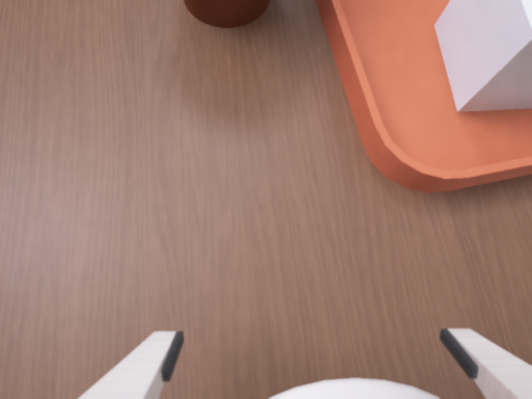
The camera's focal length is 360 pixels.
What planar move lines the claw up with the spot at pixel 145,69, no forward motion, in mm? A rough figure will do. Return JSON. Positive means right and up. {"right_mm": -79, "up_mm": 92}
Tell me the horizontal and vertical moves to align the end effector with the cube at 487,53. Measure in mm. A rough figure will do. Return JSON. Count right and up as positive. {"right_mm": 86, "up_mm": 96}
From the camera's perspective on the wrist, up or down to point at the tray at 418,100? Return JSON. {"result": "up"}
